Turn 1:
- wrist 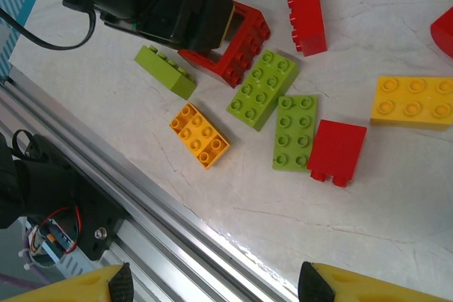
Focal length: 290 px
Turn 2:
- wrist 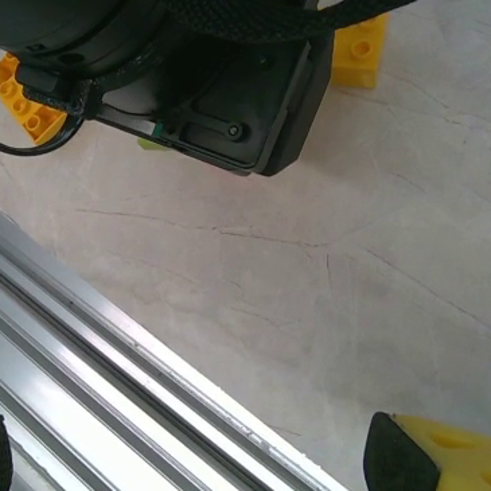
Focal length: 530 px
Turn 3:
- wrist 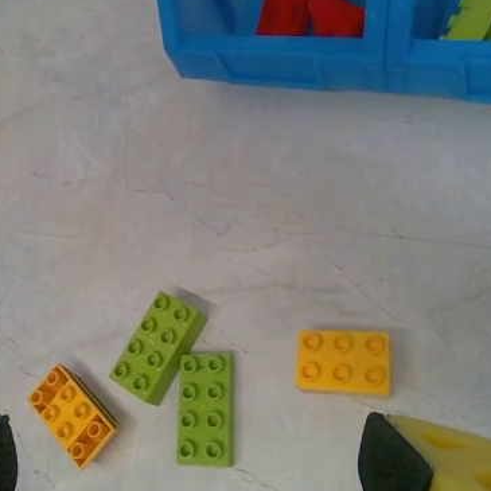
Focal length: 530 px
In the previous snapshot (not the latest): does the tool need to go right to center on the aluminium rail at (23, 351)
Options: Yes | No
No
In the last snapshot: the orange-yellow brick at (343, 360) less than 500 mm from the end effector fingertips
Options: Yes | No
Yes
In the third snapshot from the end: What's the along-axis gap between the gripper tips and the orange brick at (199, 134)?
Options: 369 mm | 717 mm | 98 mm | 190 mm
190 mm
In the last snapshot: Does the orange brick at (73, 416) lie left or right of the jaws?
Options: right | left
left
